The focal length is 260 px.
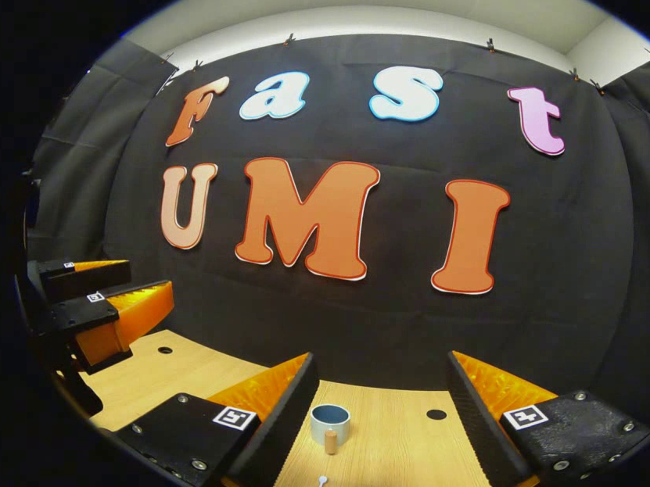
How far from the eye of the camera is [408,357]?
1.897 ft

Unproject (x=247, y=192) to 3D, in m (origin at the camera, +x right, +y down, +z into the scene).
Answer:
(-0.215, -0.154, 0.650)

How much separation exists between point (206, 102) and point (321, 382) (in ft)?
3.70

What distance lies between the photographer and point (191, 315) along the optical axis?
2.417ft

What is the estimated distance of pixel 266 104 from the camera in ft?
2.11

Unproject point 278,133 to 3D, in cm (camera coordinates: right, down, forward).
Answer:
(-14.1, -33.9, 62.5)

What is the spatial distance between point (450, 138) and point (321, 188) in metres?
0.35

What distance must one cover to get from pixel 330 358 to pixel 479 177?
669 mm

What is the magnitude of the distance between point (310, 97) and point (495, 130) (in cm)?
51.4

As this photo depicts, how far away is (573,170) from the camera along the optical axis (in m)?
0.40

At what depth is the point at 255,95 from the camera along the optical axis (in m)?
0.65

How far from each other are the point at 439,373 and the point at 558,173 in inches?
28.51

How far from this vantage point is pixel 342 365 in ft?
2.07

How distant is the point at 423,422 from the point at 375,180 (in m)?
0.68

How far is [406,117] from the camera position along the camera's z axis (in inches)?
21.12

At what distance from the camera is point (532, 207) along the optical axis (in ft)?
1.50

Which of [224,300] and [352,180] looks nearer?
[352,180]

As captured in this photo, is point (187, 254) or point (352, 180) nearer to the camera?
point (352, 180)

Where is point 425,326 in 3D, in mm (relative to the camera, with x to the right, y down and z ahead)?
(242, 236, 557)

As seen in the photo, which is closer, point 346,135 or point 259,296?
point 346,135

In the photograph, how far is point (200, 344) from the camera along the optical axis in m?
0.75
